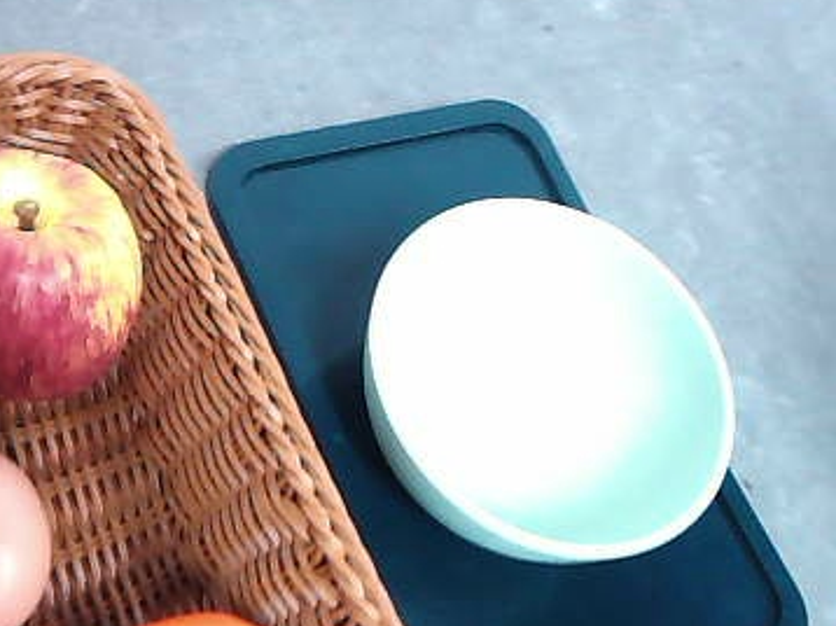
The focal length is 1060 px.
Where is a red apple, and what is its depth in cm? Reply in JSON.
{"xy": [22, 246], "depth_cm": 30.3}
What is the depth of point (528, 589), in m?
0.399
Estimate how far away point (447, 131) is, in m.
0.472
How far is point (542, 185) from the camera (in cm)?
47.9
